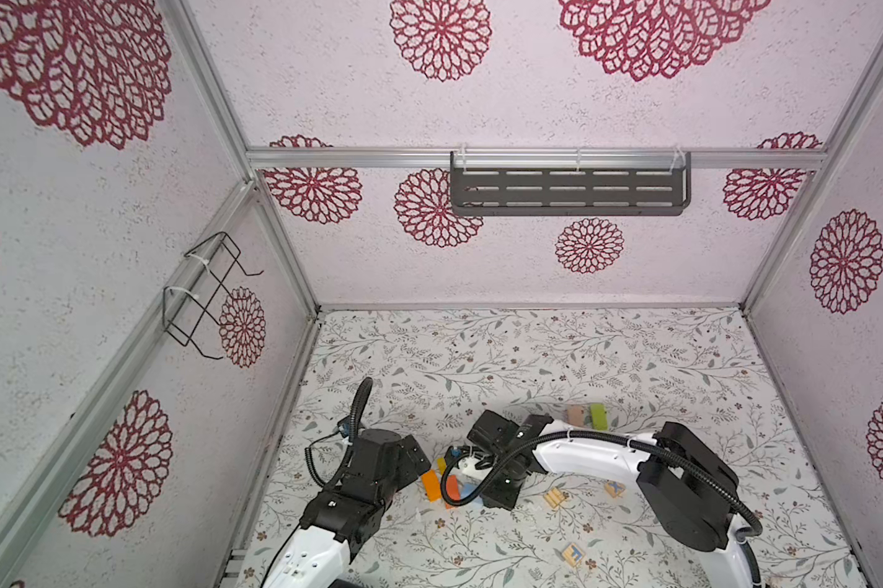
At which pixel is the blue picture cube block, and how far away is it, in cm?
(573, 554), 82.5 cm
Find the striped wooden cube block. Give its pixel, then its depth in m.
(552, 497), 0.893 m
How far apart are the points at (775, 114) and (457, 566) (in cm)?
104.6
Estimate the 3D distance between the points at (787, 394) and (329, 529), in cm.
106.3
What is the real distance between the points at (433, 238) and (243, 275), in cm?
42.2
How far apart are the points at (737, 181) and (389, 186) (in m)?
0.766
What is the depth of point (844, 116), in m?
0.886
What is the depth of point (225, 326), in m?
0.912
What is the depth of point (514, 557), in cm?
83.4
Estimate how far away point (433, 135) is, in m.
0.928
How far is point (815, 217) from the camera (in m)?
1.030
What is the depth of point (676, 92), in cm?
87.0
